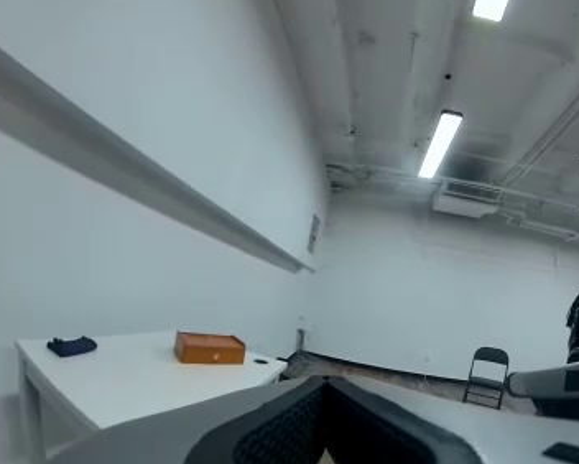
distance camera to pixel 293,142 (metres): 2.47
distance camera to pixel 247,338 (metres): 2.29
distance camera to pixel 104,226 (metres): 0.96
